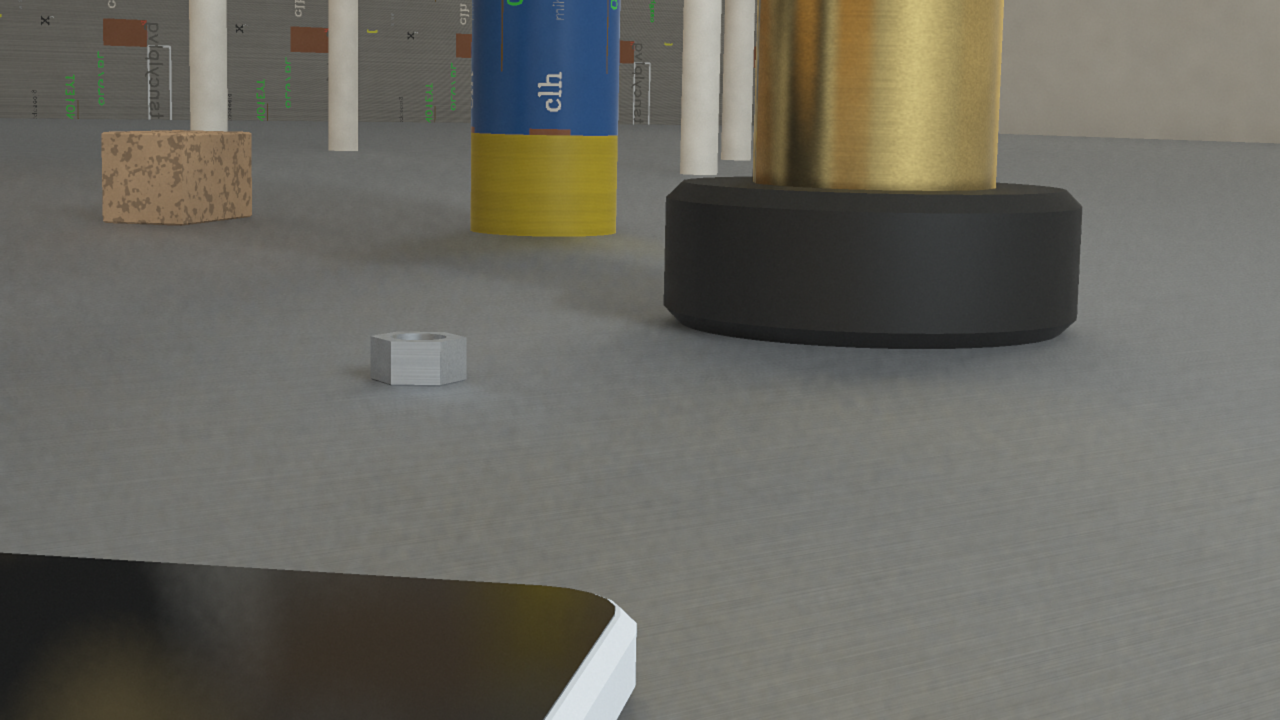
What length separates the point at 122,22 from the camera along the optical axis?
11.466ft

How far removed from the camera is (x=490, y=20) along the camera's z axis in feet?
2.52

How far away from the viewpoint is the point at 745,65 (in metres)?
1.81

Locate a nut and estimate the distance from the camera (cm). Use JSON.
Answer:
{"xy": [418, 358], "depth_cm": 36.8}

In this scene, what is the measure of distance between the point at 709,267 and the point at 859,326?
40mm

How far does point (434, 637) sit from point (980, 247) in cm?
28.8

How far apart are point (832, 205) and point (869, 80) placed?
35 millimetres

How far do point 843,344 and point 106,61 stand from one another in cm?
325.0

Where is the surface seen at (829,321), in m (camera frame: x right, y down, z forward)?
(0.043, -0.009, 0.437)

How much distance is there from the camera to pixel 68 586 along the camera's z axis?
18.3 cm

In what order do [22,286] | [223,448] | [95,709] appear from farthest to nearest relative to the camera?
1. [22,286]
2. [223,448]
3. [95,709]

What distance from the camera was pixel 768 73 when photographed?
46.7cm

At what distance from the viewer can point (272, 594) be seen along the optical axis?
18.2cm

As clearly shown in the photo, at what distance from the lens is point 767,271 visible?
1.451 feet

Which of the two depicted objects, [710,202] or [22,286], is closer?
[710,202]

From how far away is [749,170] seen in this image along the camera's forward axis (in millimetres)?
1556

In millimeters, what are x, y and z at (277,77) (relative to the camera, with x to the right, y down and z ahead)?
(-690, -538, 3696)

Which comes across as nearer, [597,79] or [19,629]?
[19,629]
